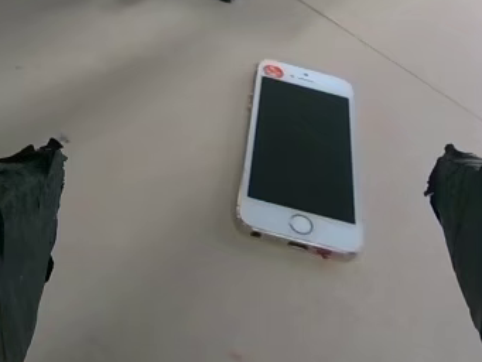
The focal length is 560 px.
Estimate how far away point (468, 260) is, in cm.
8.9
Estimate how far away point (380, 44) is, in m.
0.350
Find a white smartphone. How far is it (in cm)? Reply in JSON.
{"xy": [298, 184], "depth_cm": 24.8}
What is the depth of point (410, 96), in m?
0.315
